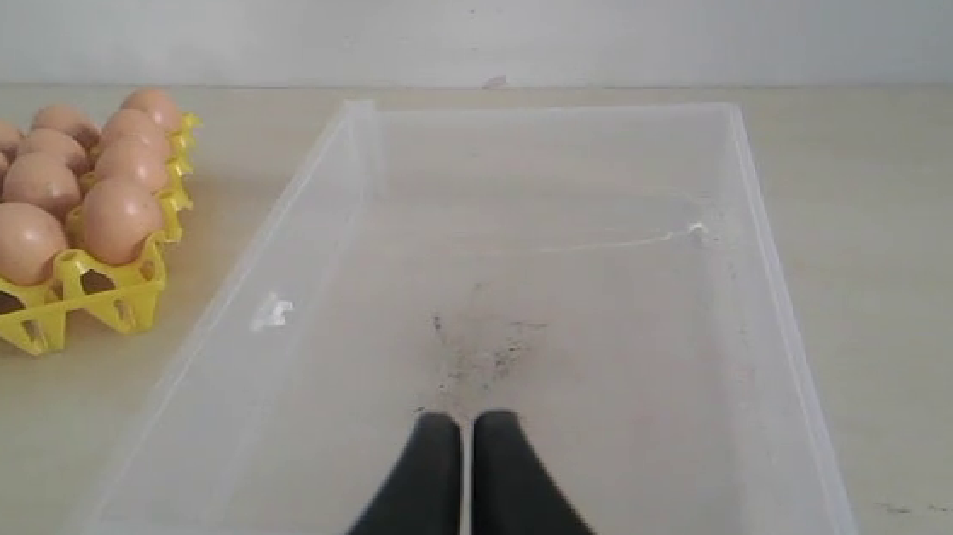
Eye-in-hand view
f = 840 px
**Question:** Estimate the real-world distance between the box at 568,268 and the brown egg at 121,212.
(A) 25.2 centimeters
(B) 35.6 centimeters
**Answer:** A

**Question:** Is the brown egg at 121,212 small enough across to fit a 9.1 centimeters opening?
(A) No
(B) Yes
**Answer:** B

